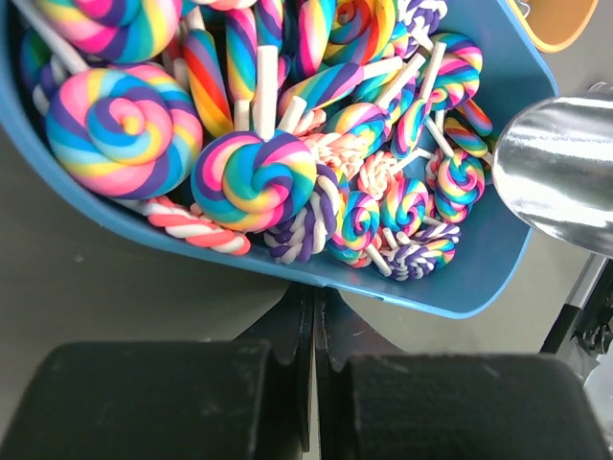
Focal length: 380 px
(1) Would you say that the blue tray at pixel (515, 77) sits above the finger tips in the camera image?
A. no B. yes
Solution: B
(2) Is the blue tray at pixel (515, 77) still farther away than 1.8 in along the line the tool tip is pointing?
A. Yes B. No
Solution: A
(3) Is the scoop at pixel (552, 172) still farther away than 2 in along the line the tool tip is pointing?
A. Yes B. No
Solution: B
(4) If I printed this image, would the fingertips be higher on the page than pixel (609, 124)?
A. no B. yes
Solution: A
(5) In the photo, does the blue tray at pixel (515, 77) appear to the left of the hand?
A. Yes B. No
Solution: B
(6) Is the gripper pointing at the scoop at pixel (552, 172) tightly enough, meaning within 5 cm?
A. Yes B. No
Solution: B
